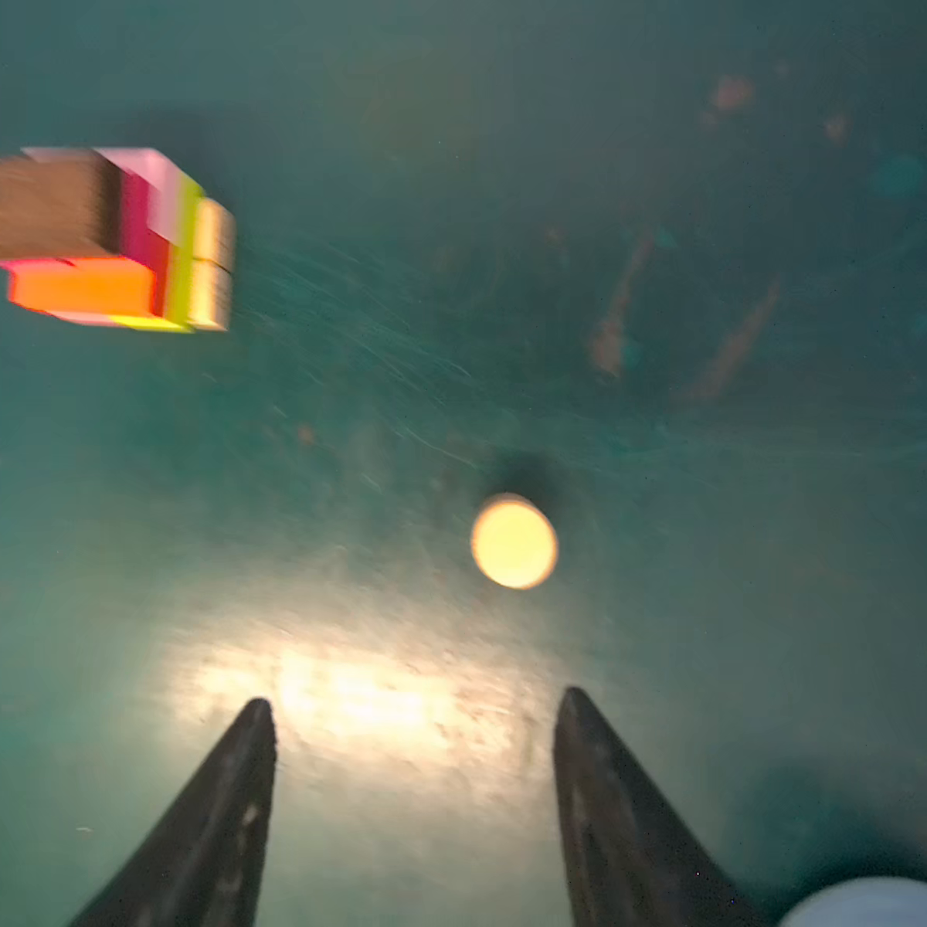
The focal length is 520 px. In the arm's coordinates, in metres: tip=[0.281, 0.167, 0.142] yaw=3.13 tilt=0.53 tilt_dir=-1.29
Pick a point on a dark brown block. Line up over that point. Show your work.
Dark brown block: pixel (23, 207)
Spot straight below the gripper: (446, 564)
Gap right in the image ≈ -0.138 m
Gap up in the image ≈ 0.123 m
Image right, in the arm's axes = (cos(yaw), sin(yaw)) = (cos(3.13), sin(3.13)) = (-1.000, 0.012)
Image up, in the arm's axes = (-sin(yaw), cos(yaw)) = (-0.012, -1.000)
Move = gap right × image right + gap up × image up = -0.138 × (-1.000, 0.012) + 0.123 × (-0.012, -1.000) = (0.137, -0.125) m
Goal = tip + move = (0.281, 0.167) + (0.137, -0.125) = (0.418, 0.042) m
Length of the move = √(0.137² + (-0.125)²) = 0.185 m
Lined up before moving (within 0.02 m)? 0.185 ≥ 0.02, so no
